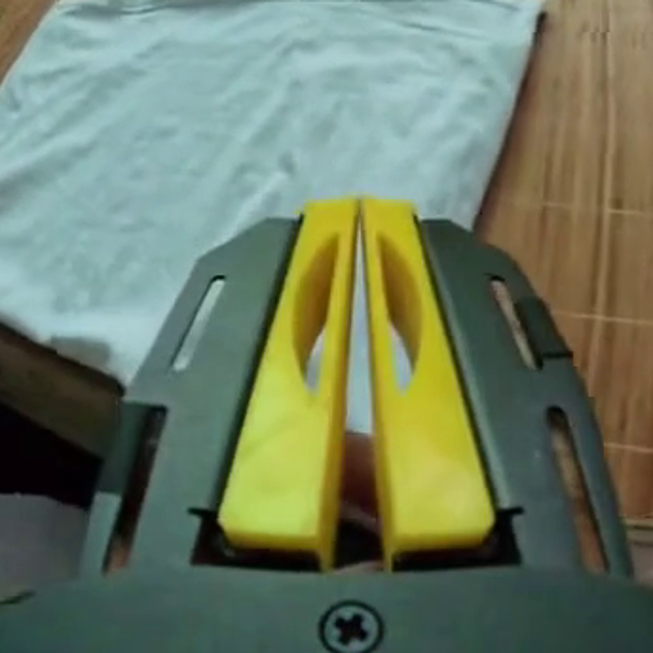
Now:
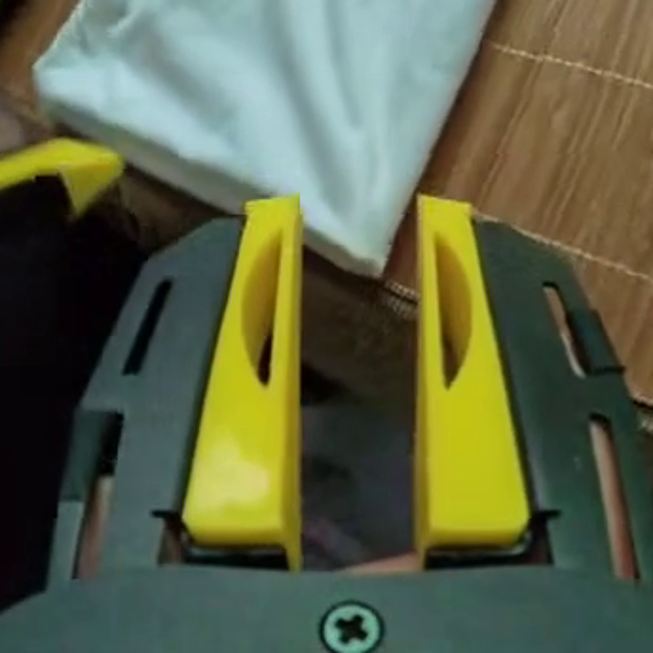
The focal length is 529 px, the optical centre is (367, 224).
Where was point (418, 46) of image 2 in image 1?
[69, 225]
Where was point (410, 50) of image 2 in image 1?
[66, 227]
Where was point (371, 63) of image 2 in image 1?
[48, 235]
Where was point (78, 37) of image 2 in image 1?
out of view
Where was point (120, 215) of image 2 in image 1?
out of view
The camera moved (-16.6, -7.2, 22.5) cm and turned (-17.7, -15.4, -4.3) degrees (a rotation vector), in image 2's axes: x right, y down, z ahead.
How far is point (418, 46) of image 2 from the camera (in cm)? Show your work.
In image 1: (69, 225)
Lens distortion: too large to triangulate
Depth by eye ≈ 24.5 cm
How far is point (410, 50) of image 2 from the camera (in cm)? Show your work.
In image 1: (66, 227)
Lens distortion: too large to triangulate
Depth by eye ≈ 24.6 cm
